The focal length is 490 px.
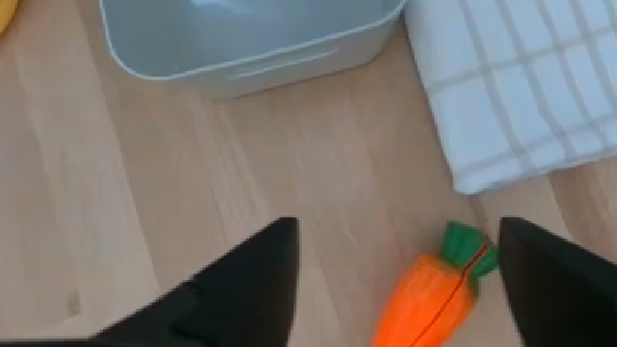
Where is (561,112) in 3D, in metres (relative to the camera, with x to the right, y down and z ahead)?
(0.138, -0.033, 0.253)

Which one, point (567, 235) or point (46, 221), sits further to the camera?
point (46, 221)

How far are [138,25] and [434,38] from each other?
15.2 centimetres

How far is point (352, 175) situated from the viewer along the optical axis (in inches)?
11.10

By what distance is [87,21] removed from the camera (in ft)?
1.017

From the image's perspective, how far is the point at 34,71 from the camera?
12.29 inches

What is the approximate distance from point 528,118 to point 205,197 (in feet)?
0.614

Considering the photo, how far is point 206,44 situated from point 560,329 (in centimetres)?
26.2

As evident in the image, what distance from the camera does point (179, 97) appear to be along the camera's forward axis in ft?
0.981

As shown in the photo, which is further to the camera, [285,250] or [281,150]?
[281,150]

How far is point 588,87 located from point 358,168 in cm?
13.6

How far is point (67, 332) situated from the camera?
299mm

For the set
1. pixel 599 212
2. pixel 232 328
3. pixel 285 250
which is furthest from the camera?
pixel 599 212

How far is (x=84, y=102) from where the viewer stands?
307 millimetres

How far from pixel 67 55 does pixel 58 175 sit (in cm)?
7.3

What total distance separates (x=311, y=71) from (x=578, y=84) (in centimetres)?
14.7

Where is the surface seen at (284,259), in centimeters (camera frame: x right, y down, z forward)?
(-0.4, 1.6, 9.0)

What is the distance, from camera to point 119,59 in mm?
219

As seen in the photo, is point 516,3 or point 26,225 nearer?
point 516,3

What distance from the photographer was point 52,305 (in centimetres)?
30.1

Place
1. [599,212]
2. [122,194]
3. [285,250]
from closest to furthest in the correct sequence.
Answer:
[285,250] < [599,212] < [122,194]

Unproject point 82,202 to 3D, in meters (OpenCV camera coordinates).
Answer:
(-0.131, 0.017, 0.303)

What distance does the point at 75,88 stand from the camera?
0.308 metres
